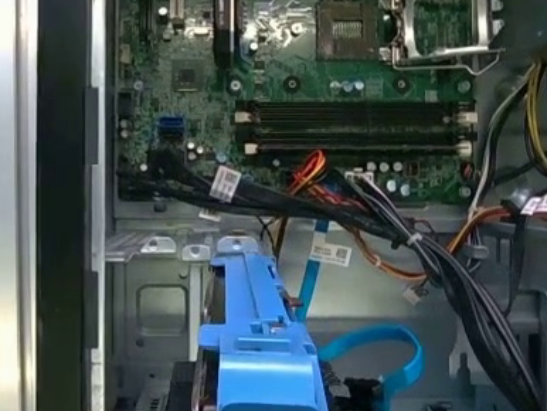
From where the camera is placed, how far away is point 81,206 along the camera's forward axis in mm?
222

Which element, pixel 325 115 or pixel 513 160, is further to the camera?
pixel 513 160

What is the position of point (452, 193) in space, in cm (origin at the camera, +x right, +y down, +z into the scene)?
(12.2, -0.9, 40.2)

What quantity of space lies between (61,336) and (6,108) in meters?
0.228

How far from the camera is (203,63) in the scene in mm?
379

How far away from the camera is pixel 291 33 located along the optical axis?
383mm

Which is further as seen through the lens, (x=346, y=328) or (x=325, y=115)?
(x=346, y=328)

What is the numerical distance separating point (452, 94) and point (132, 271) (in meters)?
0.254

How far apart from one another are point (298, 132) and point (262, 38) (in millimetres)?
69

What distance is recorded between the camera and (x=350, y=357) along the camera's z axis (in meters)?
0.415

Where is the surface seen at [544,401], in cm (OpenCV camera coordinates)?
(11.9, 8.6, 26.6)

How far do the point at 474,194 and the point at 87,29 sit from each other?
286 millimetres

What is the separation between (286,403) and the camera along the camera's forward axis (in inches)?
4.23

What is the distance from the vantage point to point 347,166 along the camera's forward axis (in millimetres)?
384

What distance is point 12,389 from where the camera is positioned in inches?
15.47

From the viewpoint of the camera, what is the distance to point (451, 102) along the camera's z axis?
1.284 ft

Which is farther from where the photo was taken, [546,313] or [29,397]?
[29,397]

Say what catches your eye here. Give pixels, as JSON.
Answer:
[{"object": "light-blue cable", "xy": [414, 364]}]
